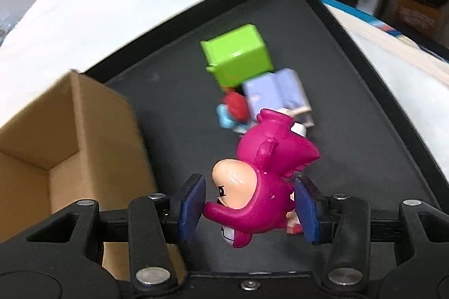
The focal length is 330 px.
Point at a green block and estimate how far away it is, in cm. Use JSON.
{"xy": [237, 55], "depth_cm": 26.5}
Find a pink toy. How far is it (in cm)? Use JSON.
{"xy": [254, 202], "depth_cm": 12.1}
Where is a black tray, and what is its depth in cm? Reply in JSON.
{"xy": [376, 157], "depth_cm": 24.7}
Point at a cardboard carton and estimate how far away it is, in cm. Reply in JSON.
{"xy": [49, 161], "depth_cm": 30.0}
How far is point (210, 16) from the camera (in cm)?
33.7
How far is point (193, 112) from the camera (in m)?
0.305
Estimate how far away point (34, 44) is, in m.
0.448
